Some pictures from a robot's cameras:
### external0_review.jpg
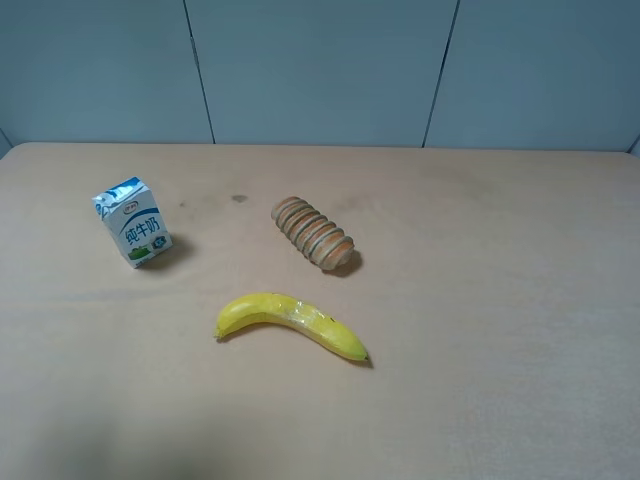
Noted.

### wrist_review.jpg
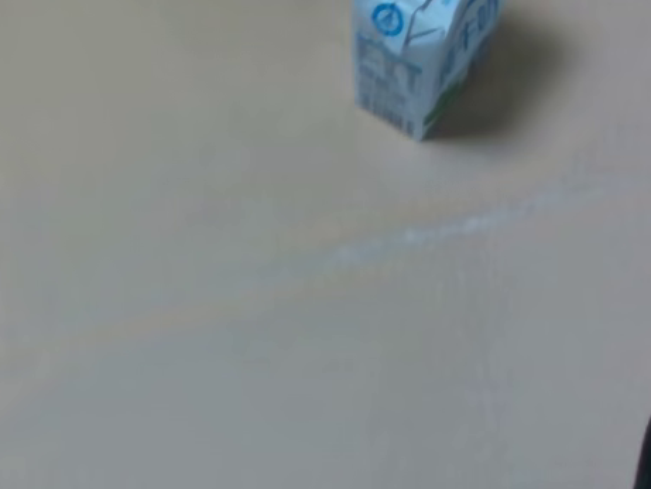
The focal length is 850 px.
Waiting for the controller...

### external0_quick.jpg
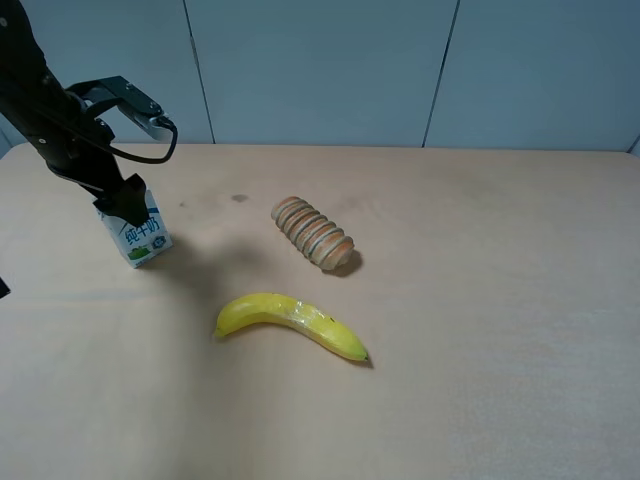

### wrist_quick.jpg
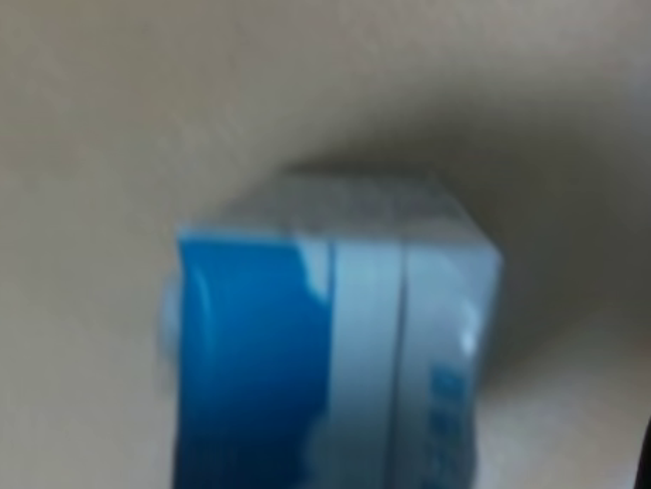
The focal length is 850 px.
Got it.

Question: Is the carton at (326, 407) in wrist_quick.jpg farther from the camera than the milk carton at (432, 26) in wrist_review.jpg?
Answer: no

